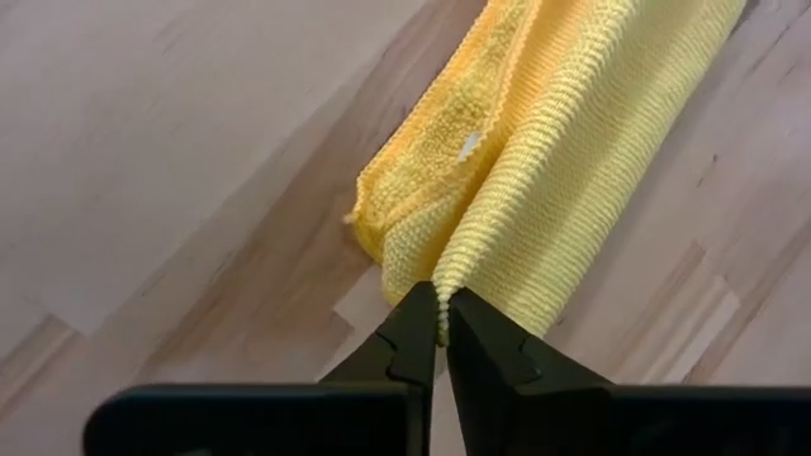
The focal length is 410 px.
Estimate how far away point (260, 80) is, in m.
0.119
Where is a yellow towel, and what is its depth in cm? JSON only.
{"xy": [499, 179], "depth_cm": 11.5}
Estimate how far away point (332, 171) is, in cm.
12.7
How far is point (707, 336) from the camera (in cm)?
17.8
